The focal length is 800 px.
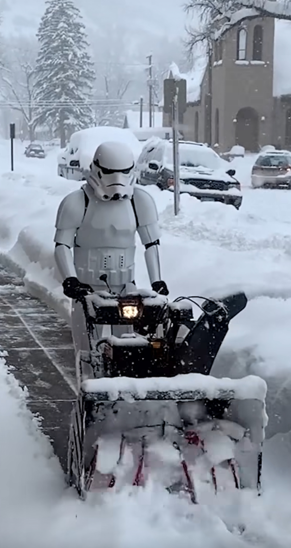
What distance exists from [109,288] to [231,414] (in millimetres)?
1336

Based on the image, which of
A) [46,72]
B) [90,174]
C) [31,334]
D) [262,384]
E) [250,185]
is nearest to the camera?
[262,384]

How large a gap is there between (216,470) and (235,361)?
2082 millimetres

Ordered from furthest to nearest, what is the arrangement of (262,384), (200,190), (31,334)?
(200,190)
(31,334)
(262,384)

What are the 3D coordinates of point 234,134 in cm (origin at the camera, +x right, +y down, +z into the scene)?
(389, -613, 3534)

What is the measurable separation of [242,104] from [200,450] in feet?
108

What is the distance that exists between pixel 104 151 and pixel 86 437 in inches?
71.5

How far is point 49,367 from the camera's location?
6.15m

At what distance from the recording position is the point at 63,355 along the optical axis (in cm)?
650

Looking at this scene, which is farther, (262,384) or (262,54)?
(262,54)

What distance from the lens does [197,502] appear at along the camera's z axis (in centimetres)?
319

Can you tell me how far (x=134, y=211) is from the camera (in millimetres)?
4617

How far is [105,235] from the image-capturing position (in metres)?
4.51

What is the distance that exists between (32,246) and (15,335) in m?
3.46

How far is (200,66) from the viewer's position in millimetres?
41268

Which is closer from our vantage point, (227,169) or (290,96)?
(227,169)

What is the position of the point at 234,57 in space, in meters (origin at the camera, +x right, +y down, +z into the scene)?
(3.79, -9.23, 34.36)

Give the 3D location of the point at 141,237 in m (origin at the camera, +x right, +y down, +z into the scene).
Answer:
(-0.02, -0.21, 4.70)

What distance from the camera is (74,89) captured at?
4293cm

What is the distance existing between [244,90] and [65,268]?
3211 centimetres

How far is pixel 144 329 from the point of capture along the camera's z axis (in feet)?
12.3

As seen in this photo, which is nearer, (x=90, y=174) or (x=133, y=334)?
(x=133, y=334)

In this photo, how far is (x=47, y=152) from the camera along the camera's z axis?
42087 millimetres
